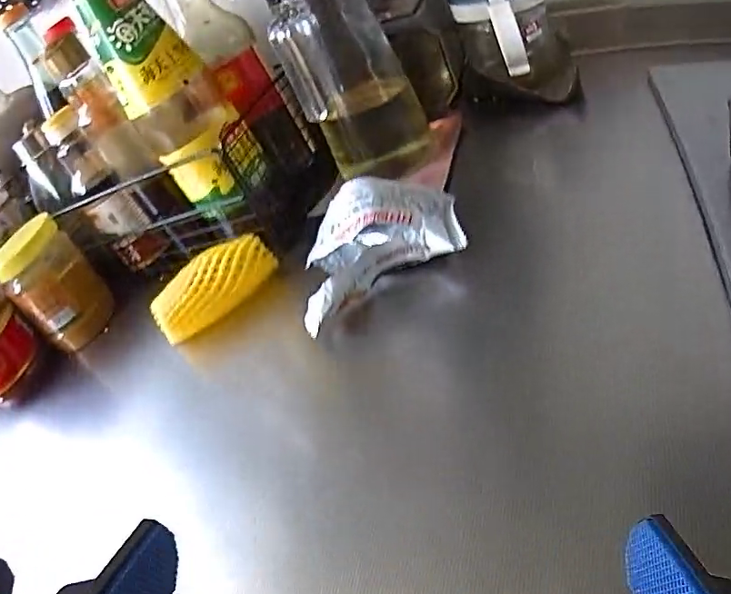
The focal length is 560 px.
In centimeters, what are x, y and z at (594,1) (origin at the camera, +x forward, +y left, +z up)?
(47.0, -21.9, 30.3)

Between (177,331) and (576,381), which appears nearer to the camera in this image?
(576,381)

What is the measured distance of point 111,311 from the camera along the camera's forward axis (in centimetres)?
46.0

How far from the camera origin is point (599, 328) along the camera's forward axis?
0.829 ft

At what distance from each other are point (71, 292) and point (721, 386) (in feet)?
1.501

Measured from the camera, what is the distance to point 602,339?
0.810 ft

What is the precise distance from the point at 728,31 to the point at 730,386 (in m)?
0.433

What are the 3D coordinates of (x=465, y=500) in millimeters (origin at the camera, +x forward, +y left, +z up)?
(215, -41, -83)

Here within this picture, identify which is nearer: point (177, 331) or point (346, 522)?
point (346, 522)

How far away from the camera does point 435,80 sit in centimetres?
48.3

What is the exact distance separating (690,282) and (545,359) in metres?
0.088

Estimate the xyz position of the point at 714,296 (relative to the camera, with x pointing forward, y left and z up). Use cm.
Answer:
(23.7, -17.0, 0.5)

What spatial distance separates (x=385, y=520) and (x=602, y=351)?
0.409 ft

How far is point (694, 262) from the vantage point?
25.7 centimetres

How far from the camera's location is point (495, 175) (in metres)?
0.382

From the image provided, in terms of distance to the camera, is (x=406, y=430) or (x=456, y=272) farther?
(x=456, y=272)

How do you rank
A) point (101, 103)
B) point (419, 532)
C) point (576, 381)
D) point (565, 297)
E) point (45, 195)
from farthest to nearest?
point (45, 195), point (101, 103), point (565, 297), point (576, 381), point (419, 532)

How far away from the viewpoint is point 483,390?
25.3 cm

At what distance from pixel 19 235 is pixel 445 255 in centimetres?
35.8

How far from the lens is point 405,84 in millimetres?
394

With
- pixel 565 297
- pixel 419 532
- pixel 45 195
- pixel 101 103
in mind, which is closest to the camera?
pixel 419 532

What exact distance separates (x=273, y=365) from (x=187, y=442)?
6.8 centimetres

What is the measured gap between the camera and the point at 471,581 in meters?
0.188
